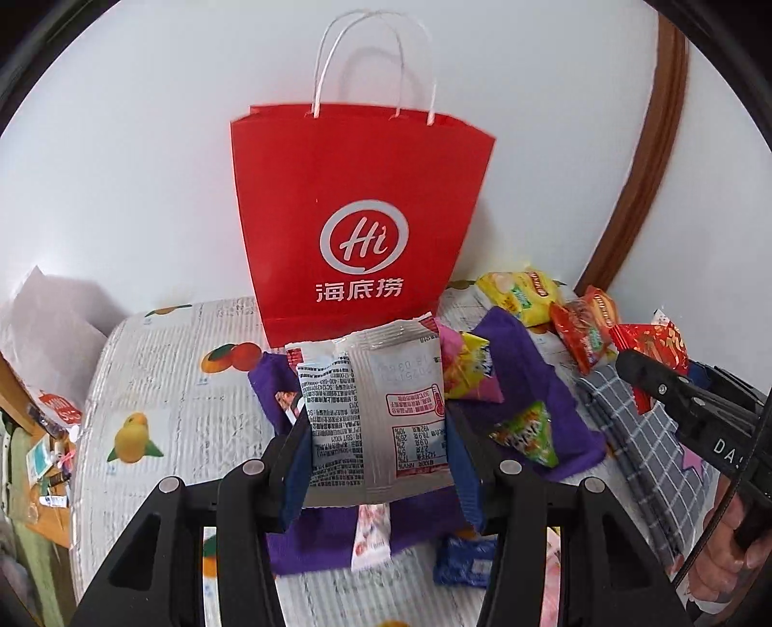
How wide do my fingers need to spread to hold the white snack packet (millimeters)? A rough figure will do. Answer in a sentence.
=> From the image, the width of the white snack packet is estimated at 51 millimeters.
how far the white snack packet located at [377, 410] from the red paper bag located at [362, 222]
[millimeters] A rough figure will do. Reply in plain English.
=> Straight-line distance, the white snack packet to the red paper bag: 196 millimeters.
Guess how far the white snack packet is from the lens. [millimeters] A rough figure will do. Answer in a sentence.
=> In this image, the depth of the white snack packet is roughly 108 millimeters.
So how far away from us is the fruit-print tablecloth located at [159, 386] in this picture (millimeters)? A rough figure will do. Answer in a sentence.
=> From the viewpoint of this photo, the fruit-print tablecloth is 289 millimeters away.
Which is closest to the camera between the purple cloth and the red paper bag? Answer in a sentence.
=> Of the purple cloth and the red paper bag, the lower depth value goes to the red paper bag.
